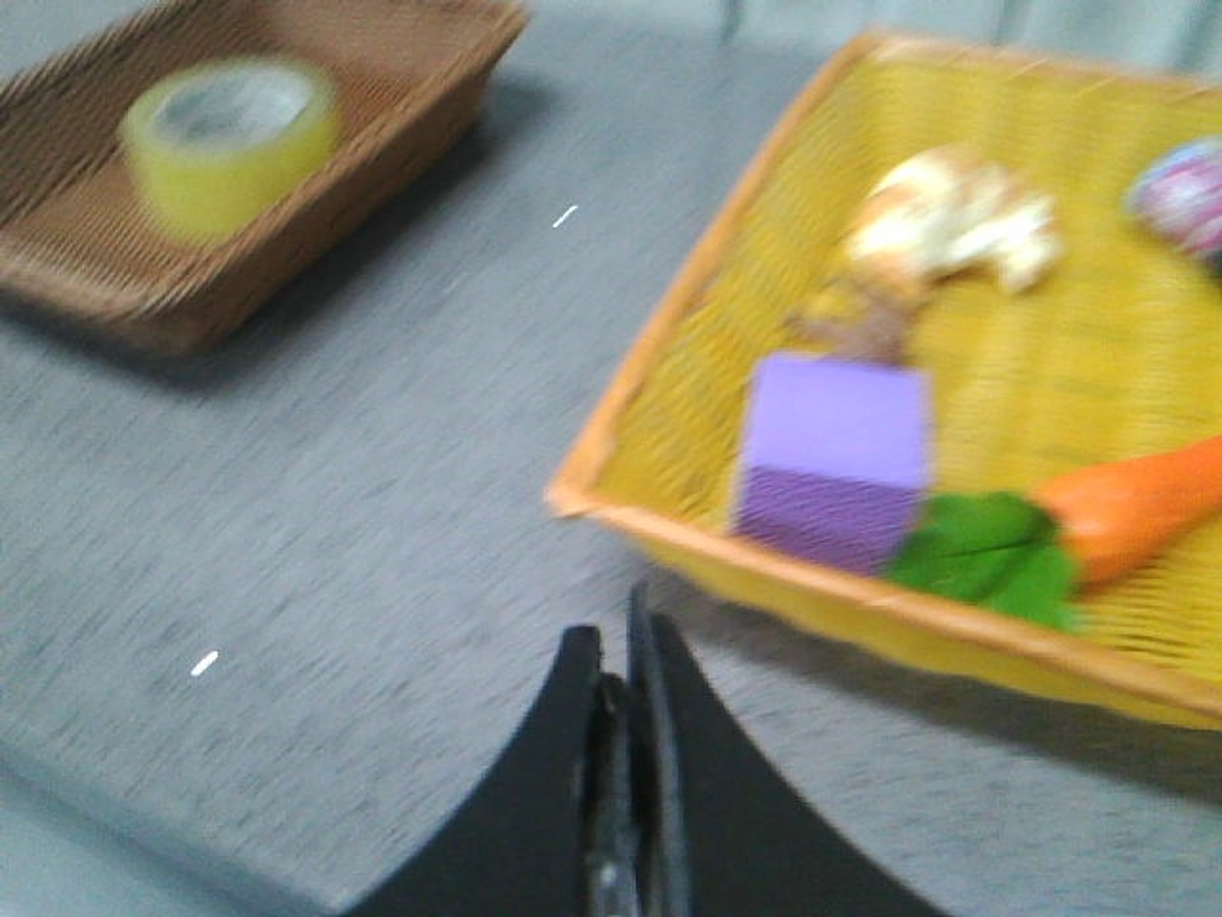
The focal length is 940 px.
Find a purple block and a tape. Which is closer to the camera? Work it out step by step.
Purple block: pixel (833, 482), depth ≈ 32.0 cm
Tape: pixel (222, 138), depth ≈ 55.5 cm
Depths: 32.0 < 55.5
Answer: purple block
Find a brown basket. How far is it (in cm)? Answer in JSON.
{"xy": [409, 65], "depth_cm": 65.9}
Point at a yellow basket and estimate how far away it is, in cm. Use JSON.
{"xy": [1093, 367], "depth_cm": 45.3}
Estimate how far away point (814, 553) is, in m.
0.343
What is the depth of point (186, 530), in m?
0.408
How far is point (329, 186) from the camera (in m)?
0.481
